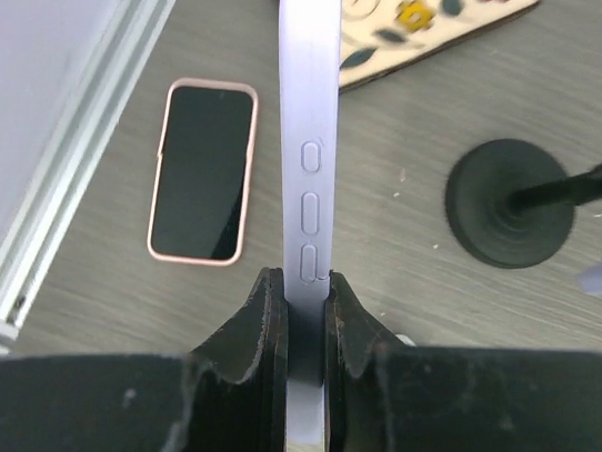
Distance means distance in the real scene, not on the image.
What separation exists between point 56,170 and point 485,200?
1.233 feet

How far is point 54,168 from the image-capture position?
0.396m

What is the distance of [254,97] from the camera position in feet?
1.200

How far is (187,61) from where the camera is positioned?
377mm

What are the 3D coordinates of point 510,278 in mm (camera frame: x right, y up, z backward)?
(180, -45, -367)

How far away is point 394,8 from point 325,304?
348mm

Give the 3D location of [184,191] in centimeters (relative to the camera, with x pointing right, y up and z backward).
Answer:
(-9.4, 2.8, -35.5)

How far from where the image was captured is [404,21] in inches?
14.71

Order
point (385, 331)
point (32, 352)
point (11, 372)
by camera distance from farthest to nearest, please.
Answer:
point (32, 352), point (385, 331), point (11, 372)

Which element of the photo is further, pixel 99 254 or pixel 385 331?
pixel 99 254

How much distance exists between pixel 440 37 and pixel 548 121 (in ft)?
0.406

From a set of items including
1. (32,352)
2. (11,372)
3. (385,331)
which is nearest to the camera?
(11,372)

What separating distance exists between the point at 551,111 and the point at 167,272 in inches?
14.34

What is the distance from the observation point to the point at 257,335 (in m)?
0.087

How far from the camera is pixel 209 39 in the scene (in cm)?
37.9

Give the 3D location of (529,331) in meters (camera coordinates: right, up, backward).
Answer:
(0.194, -0.090, -0.362)

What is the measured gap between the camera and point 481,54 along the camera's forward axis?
0.385 metres

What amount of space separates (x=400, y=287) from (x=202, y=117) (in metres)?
0.217

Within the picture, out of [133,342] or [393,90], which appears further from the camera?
[393,90]

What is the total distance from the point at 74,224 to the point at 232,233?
13.1 cm

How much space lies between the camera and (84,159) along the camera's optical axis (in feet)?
1.247

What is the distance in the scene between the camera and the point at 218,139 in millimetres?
360

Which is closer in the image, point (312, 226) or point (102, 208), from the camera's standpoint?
point (312, 226)
